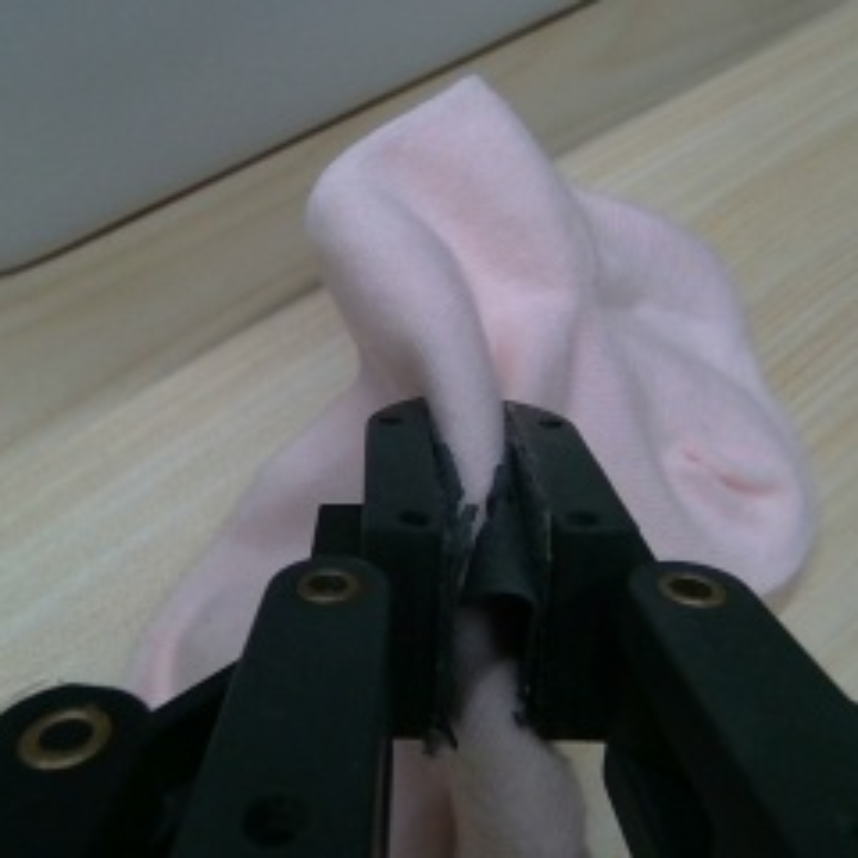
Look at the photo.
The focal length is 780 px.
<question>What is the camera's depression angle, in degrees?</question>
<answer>60</answer>
